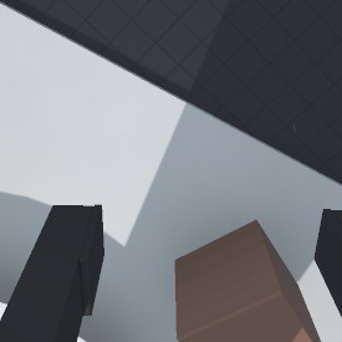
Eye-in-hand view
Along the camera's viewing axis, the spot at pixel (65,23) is 15.8 cm out.
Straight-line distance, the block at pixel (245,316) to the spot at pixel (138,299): 7.6 cm.
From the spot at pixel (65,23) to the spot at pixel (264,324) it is 14.5 cm.
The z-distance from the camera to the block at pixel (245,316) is 16.6 cm.
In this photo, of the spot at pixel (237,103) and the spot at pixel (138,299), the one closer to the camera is the spot at pixel (237,103).
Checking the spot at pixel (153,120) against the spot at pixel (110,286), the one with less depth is the spot at pixel (153,120).
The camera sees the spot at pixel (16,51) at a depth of 16.1 cm.
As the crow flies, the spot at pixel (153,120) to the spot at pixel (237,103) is 3.8 cm.
